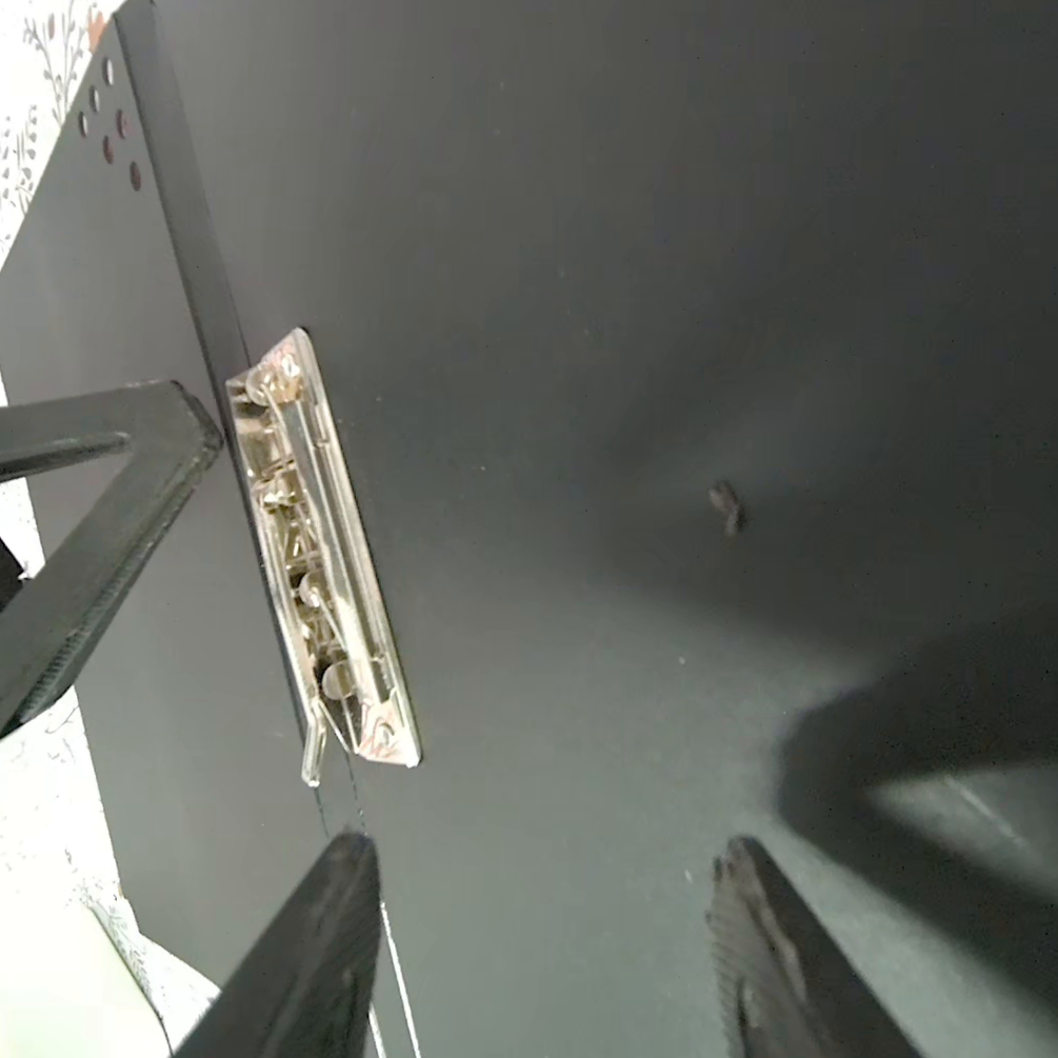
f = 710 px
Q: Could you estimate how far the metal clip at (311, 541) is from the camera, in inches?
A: 6.8 inches
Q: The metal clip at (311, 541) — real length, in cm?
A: 9.9 centimeters
